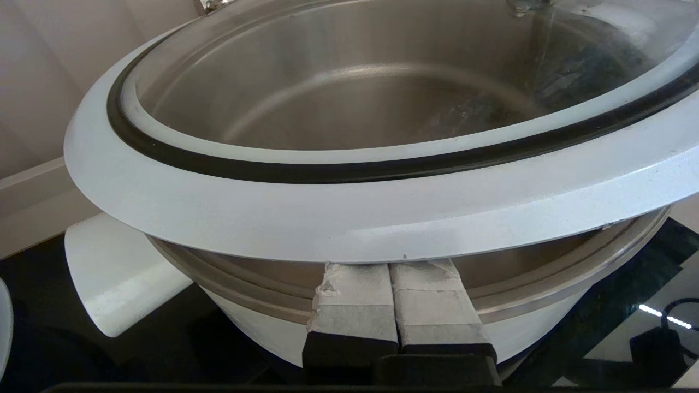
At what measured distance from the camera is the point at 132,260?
0.172 meters

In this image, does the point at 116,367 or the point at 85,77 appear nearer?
the point at 116,367

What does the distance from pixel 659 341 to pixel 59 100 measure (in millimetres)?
547

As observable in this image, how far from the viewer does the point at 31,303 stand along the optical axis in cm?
27.3

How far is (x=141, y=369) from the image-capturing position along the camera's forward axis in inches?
9.09

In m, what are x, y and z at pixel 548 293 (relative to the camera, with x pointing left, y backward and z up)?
(-0.065, -0.116, -0.030)

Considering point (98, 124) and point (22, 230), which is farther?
point (22, 230)

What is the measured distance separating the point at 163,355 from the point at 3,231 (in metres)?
0.259

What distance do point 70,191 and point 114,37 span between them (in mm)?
168

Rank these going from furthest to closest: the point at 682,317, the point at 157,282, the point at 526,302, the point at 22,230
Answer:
the point at 22,230
the point at 682,317
the point at 157,282
the point at 526,302

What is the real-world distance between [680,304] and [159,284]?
322mm

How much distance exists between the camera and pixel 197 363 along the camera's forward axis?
229 mm

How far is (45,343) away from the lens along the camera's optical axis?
0.249m

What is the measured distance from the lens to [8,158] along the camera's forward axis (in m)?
0.367

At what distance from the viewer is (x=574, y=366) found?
8.49 inches

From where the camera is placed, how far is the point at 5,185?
1.183 feet

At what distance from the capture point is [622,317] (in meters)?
0.231

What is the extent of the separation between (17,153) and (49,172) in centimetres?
4.0

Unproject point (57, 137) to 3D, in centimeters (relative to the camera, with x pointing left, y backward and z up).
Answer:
(31.5, -37.7, 6.9)

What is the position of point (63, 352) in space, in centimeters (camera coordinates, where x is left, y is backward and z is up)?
(19.9, -24.4, -10.5)

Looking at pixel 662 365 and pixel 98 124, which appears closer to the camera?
pixel 98 124

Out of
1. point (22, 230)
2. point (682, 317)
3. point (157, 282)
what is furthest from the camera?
point (22, 230)

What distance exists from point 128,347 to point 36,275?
0.126m
